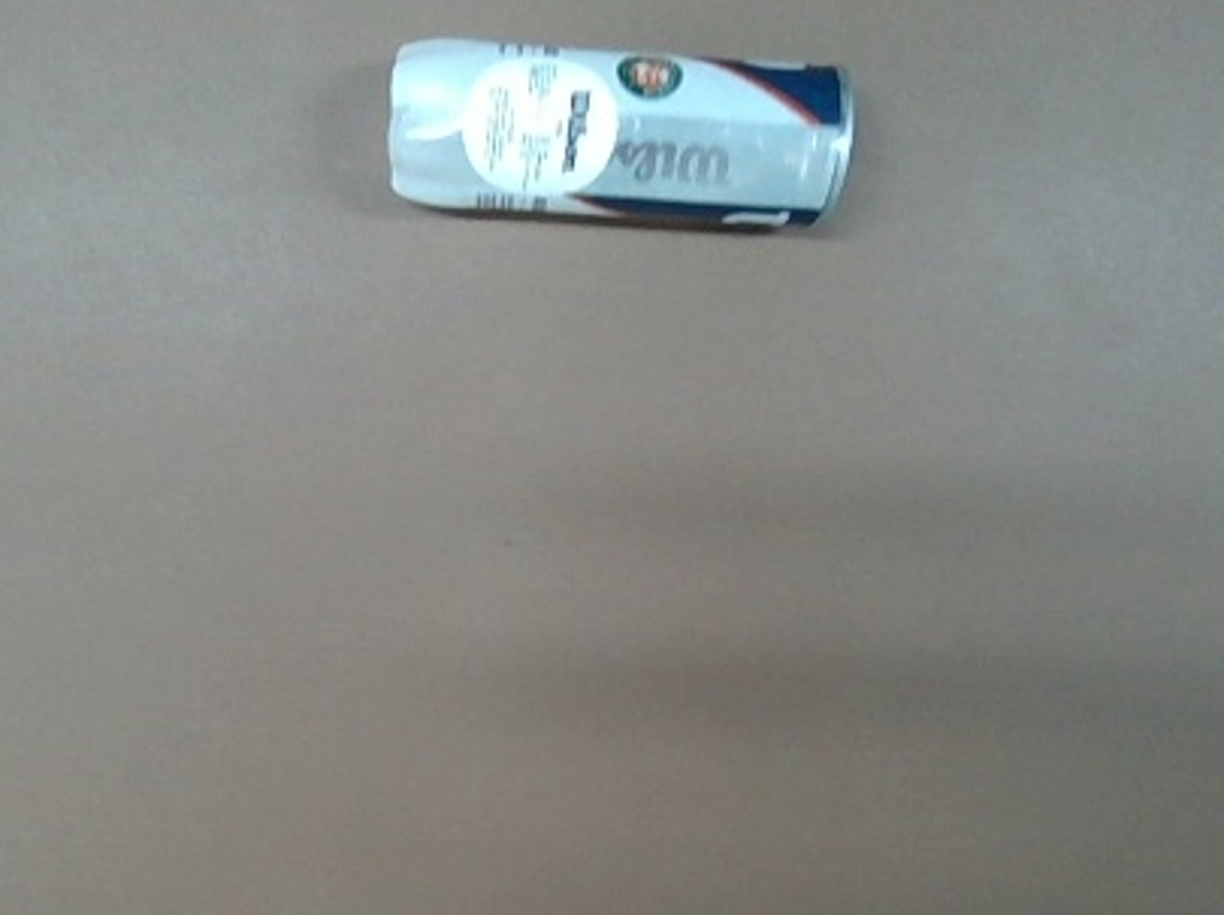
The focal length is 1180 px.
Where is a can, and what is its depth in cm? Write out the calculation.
Location: (500, 125)
Edges: (392, 120), (850, 149)
Size in pixels = √((850 − 392)² + (149 − 120)²) = 459 px
Physical size ≈ 21.1 cm
Distance = focal length × physical size ÷ size in pixels = 1180 × 21.1 ÷ 459 = 54.2 cm
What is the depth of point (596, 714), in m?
0.668
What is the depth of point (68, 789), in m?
0.678
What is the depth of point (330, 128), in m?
0.601
